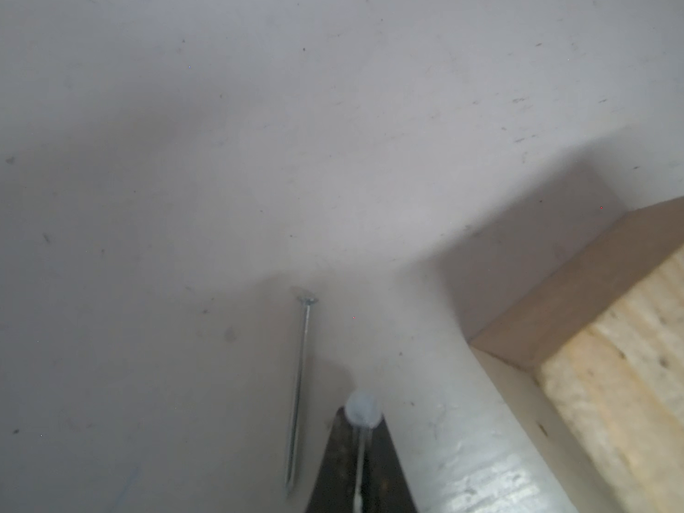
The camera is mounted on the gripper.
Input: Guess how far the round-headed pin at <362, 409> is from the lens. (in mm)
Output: 95 mm
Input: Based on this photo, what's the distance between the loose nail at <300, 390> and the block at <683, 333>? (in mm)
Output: 102 mm
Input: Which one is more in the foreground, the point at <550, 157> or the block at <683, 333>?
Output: the block at <683, 333>
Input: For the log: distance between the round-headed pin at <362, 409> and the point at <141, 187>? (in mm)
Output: 105 mm
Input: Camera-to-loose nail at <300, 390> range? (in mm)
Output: 106 mm
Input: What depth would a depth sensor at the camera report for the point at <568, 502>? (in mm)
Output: 101 mm
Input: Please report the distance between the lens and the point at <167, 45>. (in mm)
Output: 122 mm
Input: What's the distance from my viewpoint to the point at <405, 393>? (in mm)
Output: 106 mm
